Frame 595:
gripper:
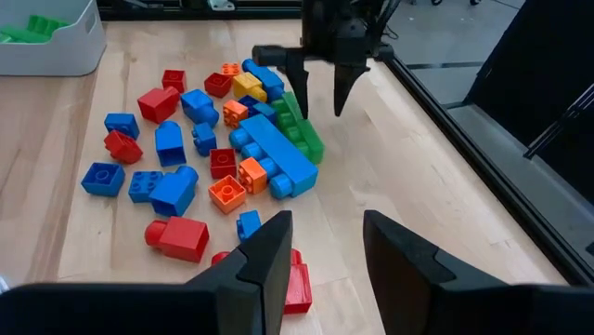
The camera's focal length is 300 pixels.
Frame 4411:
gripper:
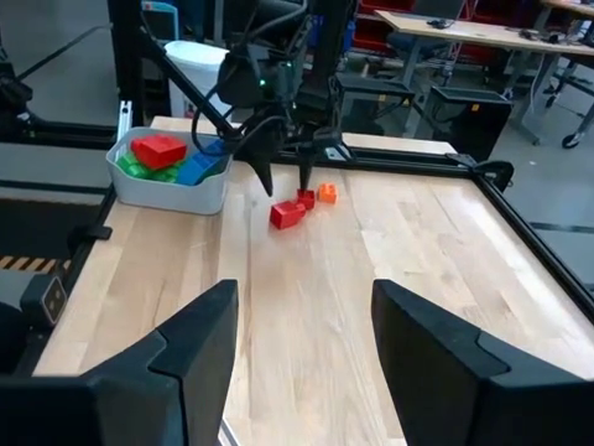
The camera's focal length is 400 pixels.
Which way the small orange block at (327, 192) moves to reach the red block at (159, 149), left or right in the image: left.
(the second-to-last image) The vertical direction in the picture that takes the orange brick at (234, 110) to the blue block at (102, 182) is down.
